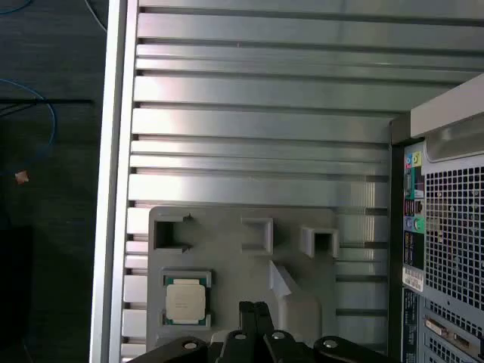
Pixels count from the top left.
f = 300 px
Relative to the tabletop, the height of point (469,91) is thirteen centimetres.
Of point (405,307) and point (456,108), point (405,307) is lower.
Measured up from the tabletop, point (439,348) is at five centimetres.
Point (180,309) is two centimetres above the tabletop.
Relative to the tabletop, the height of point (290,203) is zero centimetres.
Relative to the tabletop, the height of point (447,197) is nine centimetres.
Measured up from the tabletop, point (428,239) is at six centimetres.
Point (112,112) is zero centimetres above the tabletop.
